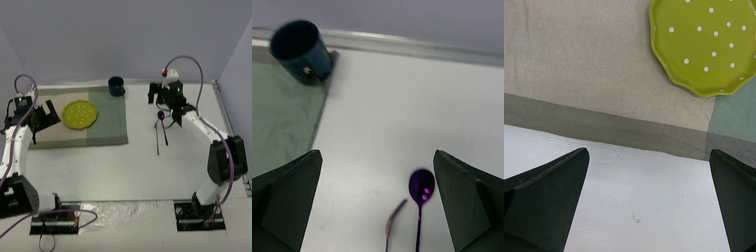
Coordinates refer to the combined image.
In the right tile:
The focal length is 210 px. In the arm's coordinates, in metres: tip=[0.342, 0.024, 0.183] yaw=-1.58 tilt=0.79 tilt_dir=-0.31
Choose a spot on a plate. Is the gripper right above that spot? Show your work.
Plate: pixel (710, 44)
Where the gripper would land: (622, 127)
Error right in the image ~ 0.133 m
Error up in the image ~ 0.123 m
Image right, in the arm's axes = (cos(yaw), sin(yaw)) = (cos(-1.58), sin(-1.58)) = (-0.009, -1.000)
Image up, in the arm's axes = (-sin(yaw), cos(yaw)) = (1.000, -0.009)
Move = error right * image right + error up * image up = 0.133 * (-0.009, -1.000) + 0.123 * (1.000, -0.009) = (0.122, -0.134) m
Target = tip + move = (0.342, 0.024) + (0.122, -0.134) = (0.464, -0.110) m
Distance to move = sqrt(0.122**2 + (-0.134)**2) = 0.181 m
Lined up (within 0.02 m)? 0.181 >= 0.02, so no
